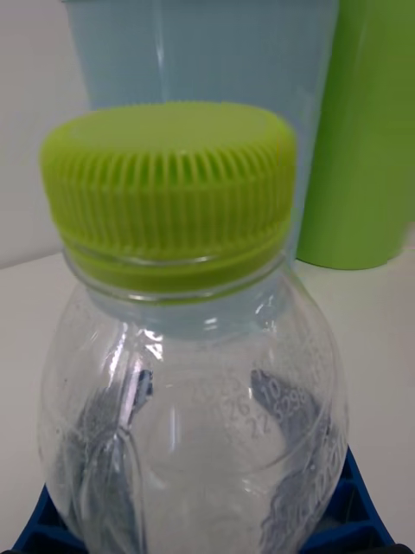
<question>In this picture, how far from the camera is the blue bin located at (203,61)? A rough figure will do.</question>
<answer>15 centimetres</answer>
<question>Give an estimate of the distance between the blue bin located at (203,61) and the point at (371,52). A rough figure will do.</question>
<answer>14 centimetres</answer>
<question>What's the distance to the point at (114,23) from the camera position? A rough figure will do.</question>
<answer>15 centimetres</answer>
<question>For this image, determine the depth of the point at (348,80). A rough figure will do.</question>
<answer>24 centimetres</answer>
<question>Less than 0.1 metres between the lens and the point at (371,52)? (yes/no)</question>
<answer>no</answer>
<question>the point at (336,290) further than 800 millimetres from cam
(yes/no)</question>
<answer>no</answer>
